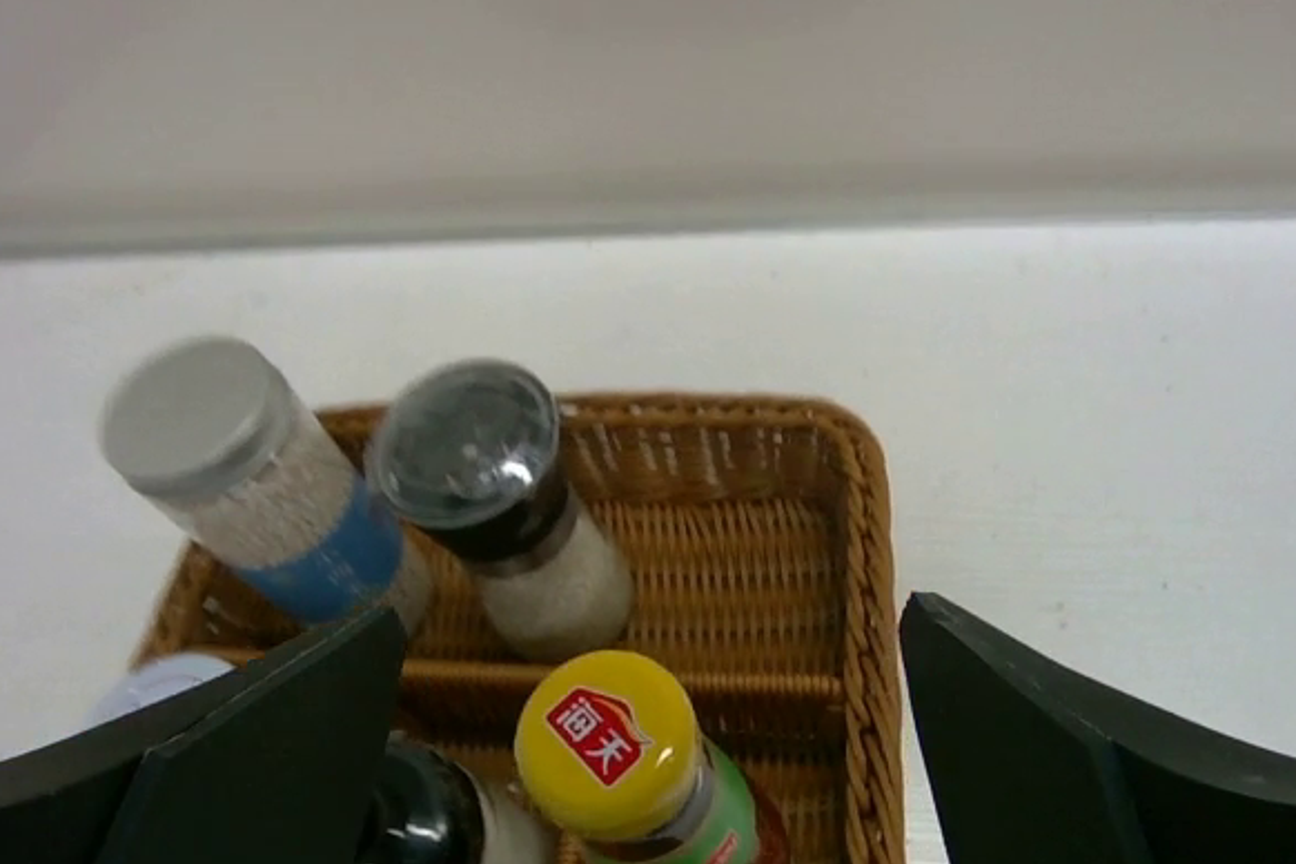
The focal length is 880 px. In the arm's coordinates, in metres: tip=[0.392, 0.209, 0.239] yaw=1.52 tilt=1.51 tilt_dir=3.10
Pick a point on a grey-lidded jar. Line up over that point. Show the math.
Grey-lidded jar: at (464, 453)
Going straight down, the gripper lands at: (662, 653)
Error right in the image ≈ -0.073 m
Error up in the image ≈ 0.103 m
Image right, in the arm's axes = (cos(yaw), sin(yaw)) = (cos(1.52), sin(1.52)) = (0.051, 0.999)
Image up, in the arm's axes = (-sin(yaw), cos(yaw)) = (-0.999, 0.051)
Move = error right × image right + error up × image up = -0.073 × (0.051, 0.999) + 0.103 × (-0.999, 0.051) = (-0.107, -0.068) m
Target = tip + move = (0.392, 0.209) + (-0.107, -0.068) = (0.285, 0.141) m
Length of the move = √((-0.107)² + (-0.068)²) = 0.127 m
Lined up before moving (within 0.02 m)? 0.127 ≥ 0.02, so no
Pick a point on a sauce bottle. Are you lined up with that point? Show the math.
Sauce bottle: at (686, 856)
Going straight down, the gripper lands at: (662, 653)
Error right in the image ≈ -0.002 m
Error up in the image ≈ -0.025 m
Image right, in the arm's axes = (cos(yaw), sin(yaw)) = (cos(1.52), sin(1.52)) = (0.051, 0.999)
Image up, in the arm's axes = (-sin(yaw), cos(yaw)) = (-0.999, 0.051)
Move = error right × image right + error up × image up = -0.002 × (0.051, 0.999) + (-0.025) × (-0.999, 0.051) = (0.025, -0.003) m
Target = tip + move = (0.392, 0.209) + (0.025, -0.003) = (0.417, 0.206) m
Length of the move = √(0.025² + (-0.003)²) = 0.025 m
Lined up (within 0.02 m)? 0.025 ≥ 0.02, so no
